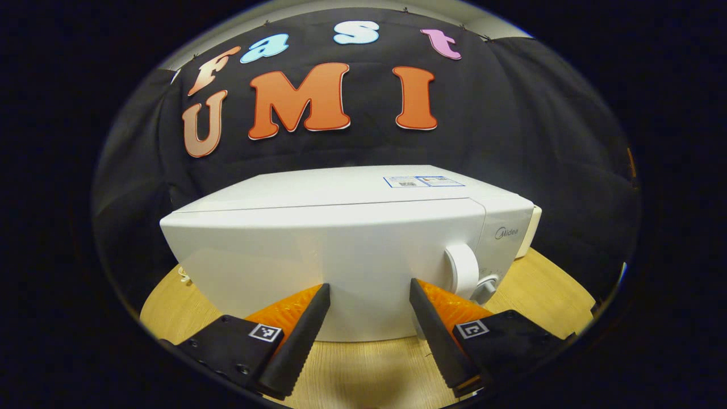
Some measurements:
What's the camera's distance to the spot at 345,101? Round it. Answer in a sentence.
The spot at 345,101 lies at roughly 50 cm from the camera.
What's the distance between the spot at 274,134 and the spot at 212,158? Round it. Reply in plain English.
Straight-line distance, the spot at 274,134 to the spot at 212,158: 30 cm.
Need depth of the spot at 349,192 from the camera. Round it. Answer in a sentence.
From where the picture was taken, the spot at 349,192 is about 16 cm away.
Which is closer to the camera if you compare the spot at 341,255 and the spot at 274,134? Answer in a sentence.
Of the spot at 341,255 and the spot at 274,134, the lower depth value goes to the spot at 341,255.
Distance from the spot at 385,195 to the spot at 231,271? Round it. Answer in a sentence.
The distance of the spot at 231,271 from the spot at 385,195 is about 16 cm.
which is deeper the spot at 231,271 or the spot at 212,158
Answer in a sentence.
Depth comparison of the spot at 231,271 and the spot at 212,158: the farther is the spot at 212,158.
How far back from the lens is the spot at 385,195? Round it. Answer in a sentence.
The distance from the camera to the spot at 385,195 is 15 cm.
